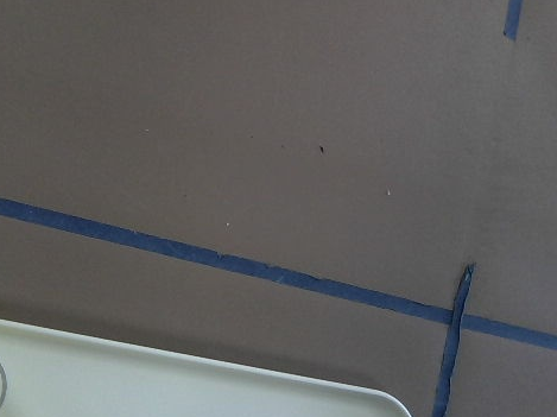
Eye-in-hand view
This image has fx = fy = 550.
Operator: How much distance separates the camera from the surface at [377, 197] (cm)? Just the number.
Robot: 37.4
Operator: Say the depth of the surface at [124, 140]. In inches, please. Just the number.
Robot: 13.4
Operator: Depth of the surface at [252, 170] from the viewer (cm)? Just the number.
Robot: 35.7
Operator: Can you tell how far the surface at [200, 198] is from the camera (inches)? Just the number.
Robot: 13.6
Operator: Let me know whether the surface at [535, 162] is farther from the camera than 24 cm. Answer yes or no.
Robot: Yes.
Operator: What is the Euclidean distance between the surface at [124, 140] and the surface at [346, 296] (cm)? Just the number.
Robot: 17.3
